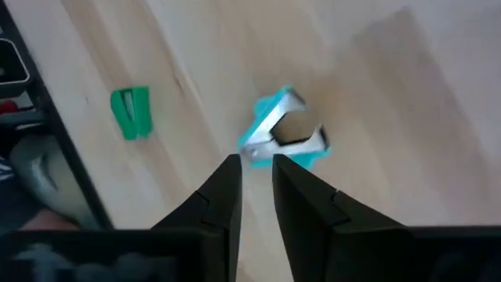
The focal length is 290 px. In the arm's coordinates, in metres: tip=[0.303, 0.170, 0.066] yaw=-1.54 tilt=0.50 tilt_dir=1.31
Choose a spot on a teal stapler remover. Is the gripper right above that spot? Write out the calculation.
Teal stapler remover: pixel (262, 150)
Where the gripper would land: (309, 130)
Offset right in the picture: about -0.024 m
Offset up in the picture: about -0.013 m
Picture right, in the arm's axes = (cos(yaw), sin(yaw)) = (cos(-1.54), sin(-1.54)) = (0.031, -1.000)
Picture up, in the arm's axes = (-sin(yaw), cos(yaw)) = (1.000, 0.031)
Move = offset right * picture right + offset up * picture up = -0.024 * (0.031, -1.000) + (-0.013) * (1.000, 0.031) = (-0.014, 0.024) m
Target = tip + move = (0.303, 0.170) + (-0.014, 0.024) = (0.289, 0.194) m
Distance to move = sqrt((-0.014)^2 + 0.024^2) = 0.028 m
Lined up (within 0.02 m)? 0.028 >= 0.02, so no
